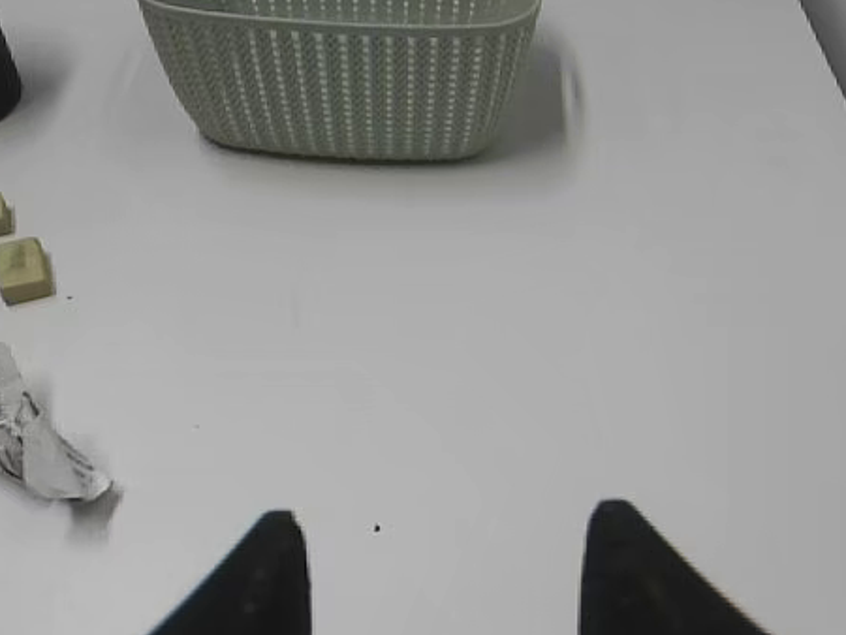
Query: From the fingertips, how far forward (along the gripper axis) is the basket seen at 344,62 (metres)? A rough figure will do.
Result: 0.38
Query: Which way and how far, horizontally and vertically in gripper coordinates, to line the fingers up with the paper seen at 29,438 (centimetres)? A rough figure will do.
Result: 17 left, 10 down
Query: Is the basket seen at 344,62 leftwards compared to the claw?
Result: Yes
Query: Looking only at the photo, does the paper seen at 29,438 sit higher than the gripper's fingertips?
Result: Yes
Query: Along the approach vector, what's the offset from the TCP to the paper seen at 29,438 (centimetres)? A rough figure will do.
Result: 24
